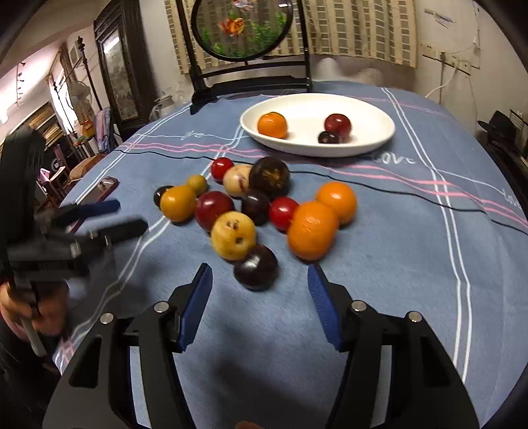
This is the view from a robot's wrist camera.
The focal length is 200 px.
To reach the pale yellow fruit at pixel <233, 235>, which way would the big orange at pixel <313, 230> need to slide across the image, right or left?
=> left
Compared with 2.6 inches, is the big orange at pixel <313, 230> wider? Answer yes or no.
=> no
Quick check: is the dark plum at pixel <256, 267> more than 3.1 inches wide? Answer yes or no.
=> no
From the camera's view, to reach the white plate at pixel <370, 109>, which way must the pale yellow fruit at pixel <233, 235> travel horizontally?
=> right
